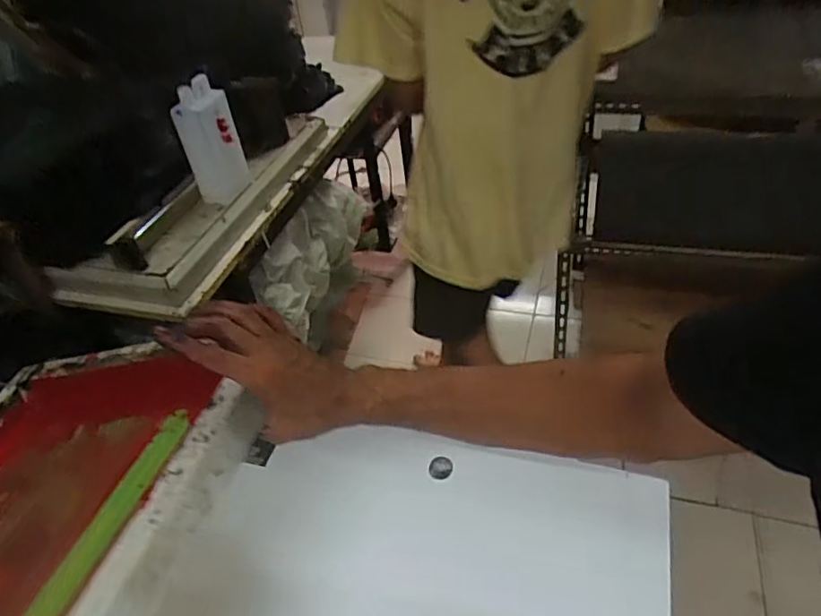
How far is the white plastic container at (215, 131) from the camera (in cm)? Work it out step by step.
Edge pixels: (191, 78), (236, 197)
True size ≈ 23.1 cm
Size in pixels = √((236 − 191)² + (197 − 78)²) = 127 px
Focal length ≈ 590 px
Depth = focal length × true size / size in pixels = 590 × 23.1 / 127 = 107.3 cm
